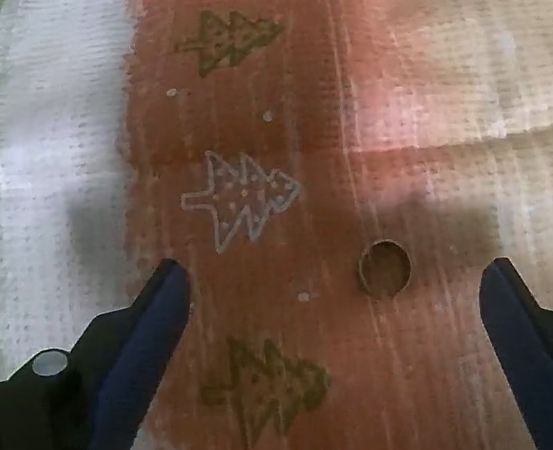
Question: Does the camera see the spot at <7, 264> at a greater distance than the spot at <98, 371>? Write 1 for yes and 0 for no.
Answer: 1

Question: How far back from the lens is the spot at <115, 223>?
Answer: 6.8 inches

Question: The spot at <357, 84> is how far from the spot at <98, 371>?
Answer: 5.3 inches

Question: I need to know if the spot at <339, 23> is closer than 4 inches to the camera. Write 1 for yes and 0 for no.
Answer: 0

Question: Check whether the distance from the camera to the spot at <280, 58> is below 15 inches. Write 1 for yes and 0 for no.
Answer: 1

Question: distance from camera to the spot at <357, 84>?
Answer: 6.8 inches

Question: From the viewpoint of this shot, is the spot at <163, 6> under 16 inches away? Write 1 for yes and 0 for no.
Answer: 1

